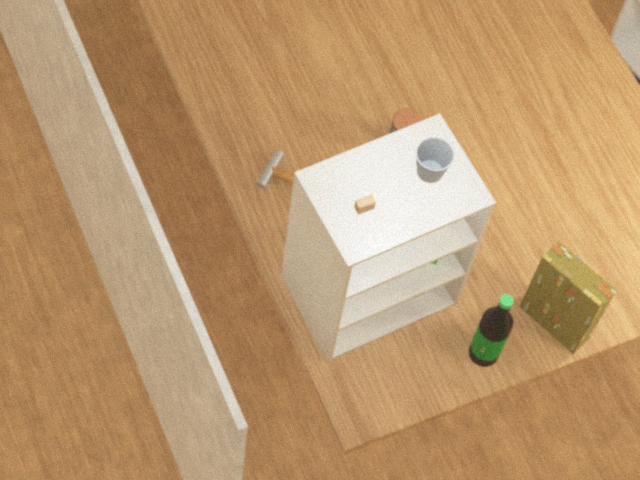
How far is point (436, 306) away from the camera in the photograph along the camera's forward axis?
12.327 ft

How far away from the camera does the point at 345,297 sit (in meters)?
3.369

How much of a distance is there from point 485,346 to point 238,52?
3.530 ft

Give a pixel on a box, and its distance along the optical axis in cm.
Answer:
(566, 297), 358.4 cm

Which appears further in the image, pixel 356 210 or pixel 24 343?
pixel 24 343

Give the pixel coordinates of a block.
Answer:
(365, 204)

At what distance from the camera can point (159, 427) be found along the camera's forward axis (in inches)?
169.88

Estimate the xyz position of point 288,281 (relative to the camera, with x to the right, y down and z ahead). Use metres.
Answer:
(-0.077, 0.101, 3.724)

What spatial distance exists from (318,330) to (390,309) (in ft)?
0.684

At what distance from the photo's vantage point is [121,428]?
4.304 meters

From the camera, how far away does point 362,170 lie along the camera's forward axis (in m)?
3.332

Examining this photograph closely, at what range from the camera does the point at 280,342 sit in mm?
4466

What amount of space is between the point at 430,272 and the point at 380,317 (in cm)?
20.1

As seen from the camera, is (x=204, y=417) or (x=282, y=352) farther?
(x=282, y=352)

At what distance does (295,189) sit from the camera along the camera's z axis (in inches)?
132.35

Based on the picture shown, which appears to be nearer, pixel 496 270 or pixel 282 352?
pixel 496 270

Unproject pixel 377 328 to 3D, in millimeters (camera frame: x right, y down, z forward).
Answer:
(140, 216, 3717)

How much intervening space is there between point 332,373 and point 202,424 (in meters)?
0.342

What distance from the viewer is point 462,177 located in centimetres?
334.4
